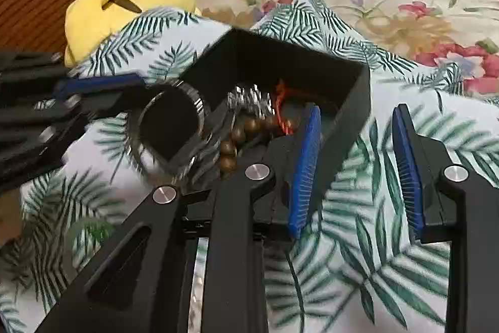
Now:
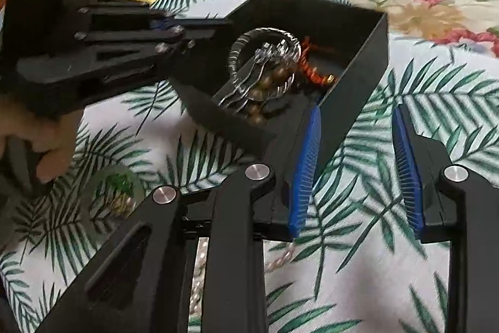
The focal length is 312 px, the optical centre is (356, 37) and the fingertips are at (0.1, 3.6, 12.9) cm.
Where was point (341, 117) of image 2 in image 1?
[324, 167]
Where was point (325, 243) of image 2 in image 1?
[306, 312]
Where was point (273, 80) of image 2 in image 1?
[246, 133]
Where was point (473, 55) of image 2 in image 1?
[462, 97]
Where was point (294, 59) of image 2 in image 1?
[268, 109]
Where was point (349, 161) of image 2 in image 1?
[328, 225]
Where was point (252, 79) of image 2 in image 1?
[224, 129]
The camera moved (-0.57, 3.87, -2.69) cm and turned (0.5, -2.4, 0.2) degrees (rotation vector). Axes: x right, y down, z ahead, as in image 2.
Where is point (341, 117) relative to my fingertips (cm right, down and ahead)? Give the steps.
Same point in image 1: (324, 167)
Lens distortion: too large to triangulate
Estimated depth ≈ 19.8 cm
Right of the camera = (x - centre x) × depth / focal length = (341 - 356) × 19.8 / 312 = -1.0 cm
Down from the camera = (y - centre y) × depth / focal length = (117 - 37) × 19.8 / 312 = 5.1 cm
From the fingertips = (right, down, depth) - fingertips = (-1.0, 5.1, 19.8) - (0.1, 3.6, 12.9) = (-1.1, 1.5, 6.9) cm
Between the fingers? no
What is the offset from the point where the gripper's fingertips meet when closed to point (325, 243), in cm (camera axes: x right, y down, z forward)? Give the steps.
Same point in image 1: (306, 312)
Lens distortion: too large to triangulate
Estimated depth ≈ 15.2 cm
Right of the camera ≈ -1.8 cm
Down from the camera ≈ 12.0 cm
From the fingertips = (right, down, depth) - fingertips = (-1.8, 12.0, 15.2) - (0.1, 3.6, 12.9) = (-1.9, 8.4, 2.3) cm
Between the fingers? no
